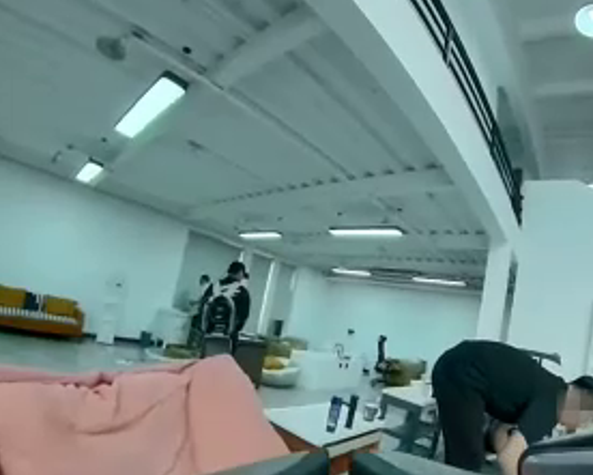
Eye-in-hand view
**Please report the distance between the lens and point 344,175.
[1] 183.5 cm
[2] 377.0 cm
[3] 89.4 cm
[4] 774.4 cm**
2

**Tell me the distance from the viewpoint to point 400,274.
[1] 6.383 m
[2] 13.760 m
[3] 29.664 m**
1

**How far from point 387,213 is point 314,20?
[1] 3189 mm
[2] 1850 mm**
1

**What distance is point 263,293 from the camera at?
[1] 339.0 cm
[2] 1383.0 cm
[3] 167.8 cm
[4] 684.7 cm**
4

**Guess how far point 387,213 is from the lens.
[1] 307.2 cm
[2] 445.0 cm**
2

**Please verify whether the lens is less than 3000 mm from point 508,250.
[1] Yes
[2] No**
2

